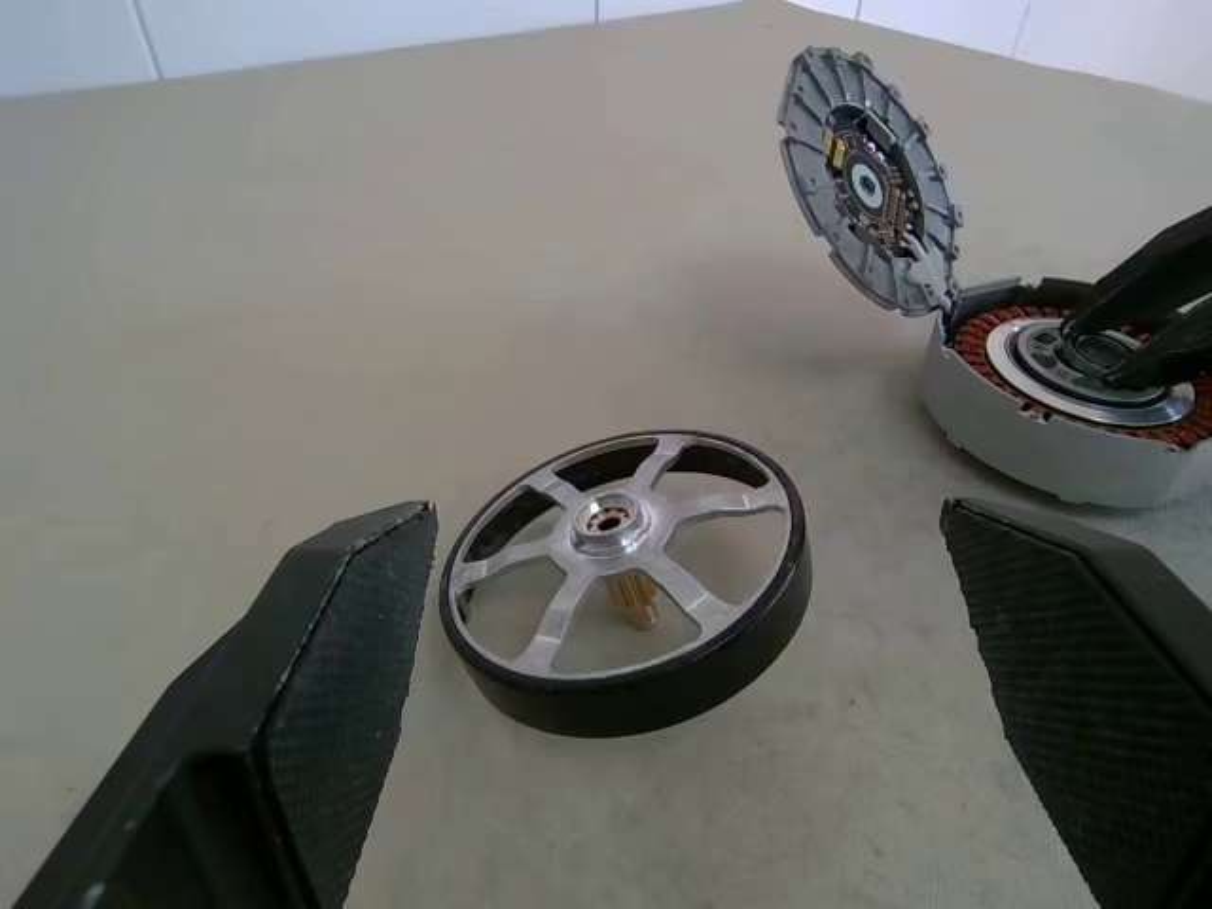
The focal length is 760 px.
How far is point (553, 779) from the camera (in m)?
0.132
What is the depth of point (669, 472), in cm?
16.6
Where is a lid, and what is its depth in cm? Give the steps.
Location: (868, 180)
Endpoints: (813, 48), (924, 314)
Apparent span = sqrt((924 - 813)^2 + (314 - 48)^2) = 288 px
Physical span ≈ 7.7 cm
Distance = focal length * physical span / apparent span = 760 * 7.7 / 288 = 20.3 cm
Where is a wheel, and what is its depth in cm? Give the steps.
Location: (616, 521)
Endpoints: (452, 643), (806, 525)
Apparent span = sqrt((806 - 452)^2 + (643 - 525)^2) = 373 px
Physical span ≈ 6.7 cm
Distance = focal length * physical span / apparent span = 760 * 6.7 / 373 = 13.7 cm
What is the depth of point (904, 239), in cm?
20.8
